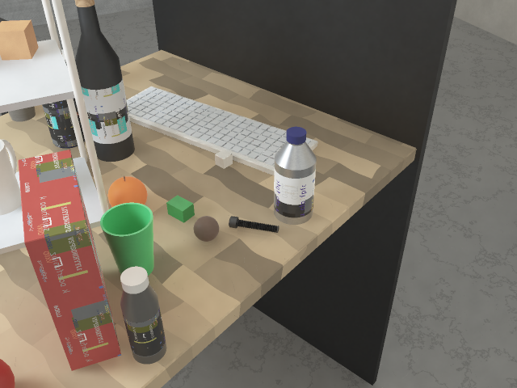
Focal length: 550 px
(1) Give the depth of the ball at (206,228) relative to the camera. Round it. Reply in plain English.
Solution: Estimated at 83 centimetres.
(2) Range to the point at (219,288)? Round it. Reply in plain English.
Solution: Roughly 78 centimetres.
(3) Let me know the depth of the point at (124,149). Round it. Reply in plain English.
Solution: 103 centimetres from the camera.
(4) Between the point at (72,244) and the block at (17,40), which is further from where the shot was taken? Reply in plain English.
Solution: It would be the block at (17,40).
